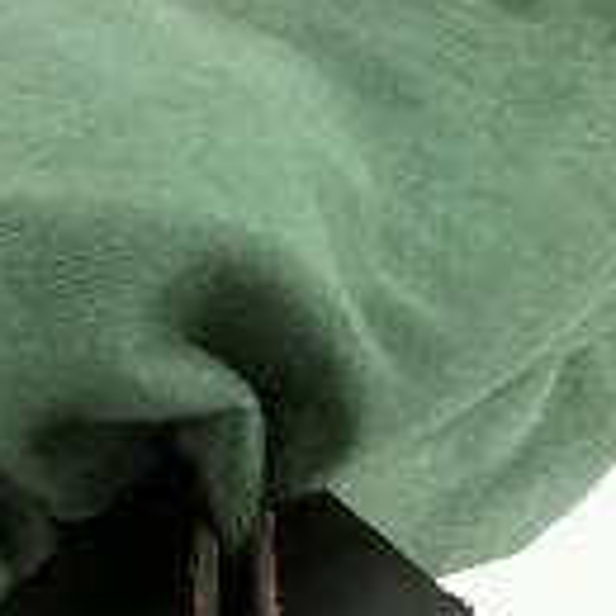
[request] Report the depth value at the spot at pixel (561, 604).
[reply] approx. 0.352 meters
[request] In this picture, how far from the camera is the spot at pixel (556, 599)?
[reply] approx. 0.349 meters
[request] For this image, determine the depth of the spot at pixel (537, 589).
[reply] approx. 0.341 meters
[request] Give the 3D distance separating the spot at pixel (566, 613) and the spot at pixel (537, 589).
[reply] approx. 0.021 meters
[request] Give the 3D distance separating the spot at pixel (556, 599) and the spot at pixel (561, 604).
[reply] approx. 0.004 meters
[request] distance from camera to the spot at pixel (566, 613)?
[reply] approx. 0.355 meters
